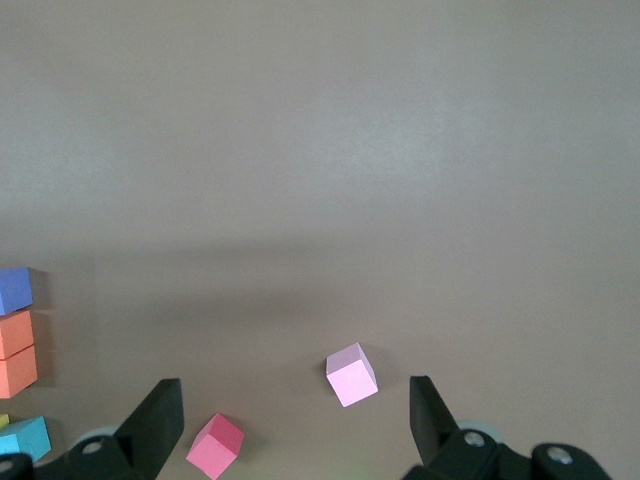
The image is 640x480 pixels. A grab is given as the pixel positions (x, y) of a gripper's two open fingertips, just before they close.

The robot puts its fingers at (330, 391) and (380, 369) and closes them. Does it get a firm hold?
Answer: Yes

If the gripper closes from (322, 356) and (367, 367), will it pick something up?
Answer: No

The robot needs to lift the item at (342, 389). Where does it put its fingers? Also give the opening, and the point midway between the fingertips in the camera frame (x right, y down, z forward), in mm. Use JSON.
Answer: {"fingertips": [[328, 384], [373, 361]], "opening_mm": 81, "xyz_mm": [46, 212, 621]}

